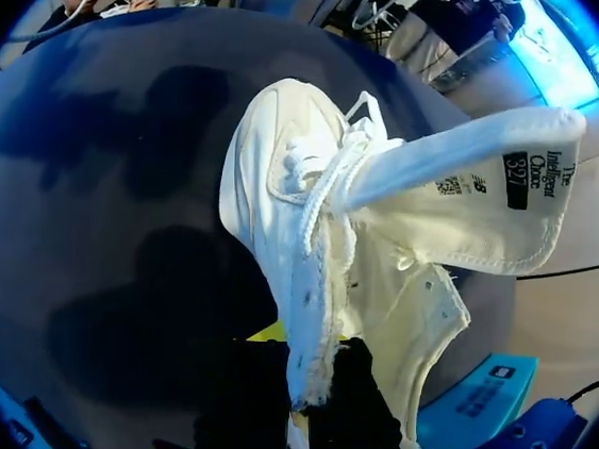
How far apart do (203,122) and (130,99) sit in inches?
3.90

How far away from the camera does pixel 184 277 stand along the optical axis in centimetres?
16.0

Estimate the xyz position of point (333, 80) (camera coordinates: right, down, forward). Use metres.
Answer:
(0.047, -0.201, 0.265)

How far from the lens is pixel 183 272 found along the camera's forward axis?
16.0cm

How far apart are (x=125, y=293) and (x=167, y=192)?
0.306 feet

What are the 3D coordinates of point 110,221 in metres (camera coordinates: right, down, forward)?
(-0.161, -0.004, 0.142)

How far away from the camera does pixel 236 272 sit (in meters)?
0.176

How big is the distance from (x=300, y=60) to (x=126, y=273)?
12.76 inches

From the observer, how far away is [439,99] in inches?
15.71

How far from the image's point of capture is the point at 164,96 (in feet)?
0.581

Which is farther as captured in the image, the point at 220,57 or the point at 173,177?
the point at 220,57

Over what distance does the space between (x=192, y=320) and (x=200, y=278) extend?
3.6 centimetres

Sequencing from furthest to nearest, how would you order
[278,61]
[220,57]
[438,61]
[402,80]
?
[438,61], [402,80], [278,61], [220,57]

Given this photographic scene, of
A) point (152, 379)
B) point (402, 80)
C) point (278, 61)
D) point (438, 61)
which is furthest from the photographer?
point (438, 61)

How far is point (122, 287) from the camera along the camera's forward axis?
137 mm

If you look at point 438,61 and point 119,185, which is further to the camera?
point 438,61

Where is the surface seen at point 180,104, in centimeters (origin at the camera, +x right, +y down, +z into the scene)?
(-12.1, -12.3, 18.2)

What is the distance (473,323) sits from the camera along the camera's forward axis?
298mm

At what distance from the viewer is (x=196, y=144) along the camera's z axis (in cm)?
18.2

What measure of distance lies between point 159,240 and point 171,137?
9.6cm

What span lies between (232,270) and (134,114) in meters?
0.188

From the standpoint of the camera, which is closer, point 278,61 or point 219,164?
point 219,164

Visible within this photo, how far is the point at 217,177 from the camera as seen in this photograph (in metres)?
0.185
